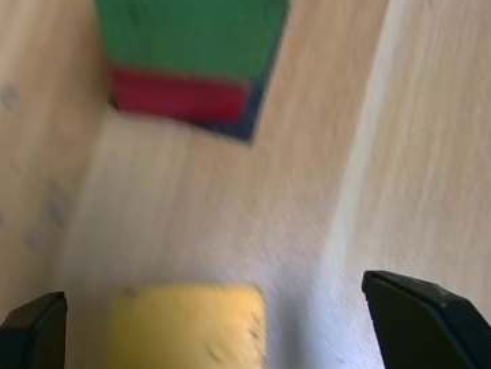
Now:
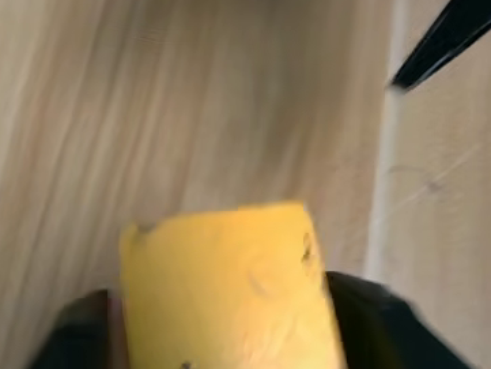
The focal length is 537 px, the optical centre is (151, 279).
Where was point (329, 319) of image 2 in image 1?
moved
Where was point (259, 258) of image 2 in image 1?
moved
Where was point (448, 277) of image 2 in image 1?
out of view
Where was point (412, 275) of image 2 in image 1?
[464, 19]
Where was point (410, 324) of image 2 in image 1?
on the gripper
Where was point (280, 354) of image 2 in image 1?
moved
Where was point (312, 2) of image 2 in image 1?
out of view
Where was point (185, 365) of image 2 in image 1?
moved
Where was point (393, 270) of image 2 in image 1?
[441, 12]
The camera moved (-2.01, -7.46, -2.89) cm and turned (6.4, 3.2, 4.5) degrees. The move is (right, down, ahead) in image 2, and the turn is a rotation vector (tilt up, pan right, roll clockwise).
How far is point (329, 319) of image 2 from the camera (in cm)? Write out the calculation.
Same point in image 1: it moved, so can't triangulate
Depth ≈ 10.2 cm
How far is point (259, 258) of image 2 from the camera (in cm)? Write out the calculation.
Same point in image 1: it moved, so can't triangulate
Depth ≈ 10.5 cm
